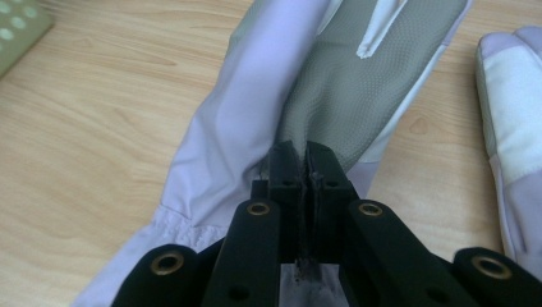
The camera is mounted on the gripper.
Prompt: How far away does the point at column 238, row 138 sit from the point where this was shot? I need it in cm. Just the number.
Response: 10.6

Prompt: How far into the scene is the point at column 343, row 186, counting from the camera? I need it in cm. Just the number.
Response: 7.7

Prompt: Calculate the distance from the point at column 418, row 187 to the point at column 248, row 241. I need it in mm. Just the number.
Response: 155

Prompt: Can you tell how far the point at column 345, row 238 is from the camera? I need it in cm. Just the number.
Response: 7.5

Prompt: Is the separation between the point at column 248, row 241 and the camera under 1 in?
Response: no

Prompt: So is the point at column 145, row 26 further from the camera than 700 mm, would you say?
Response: no

